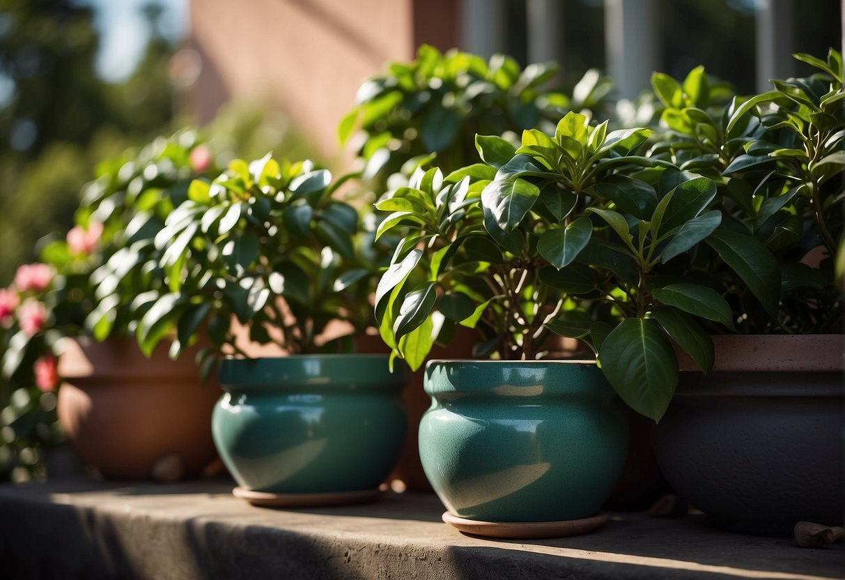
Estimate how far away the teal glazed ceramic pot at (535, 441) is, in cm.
128.6
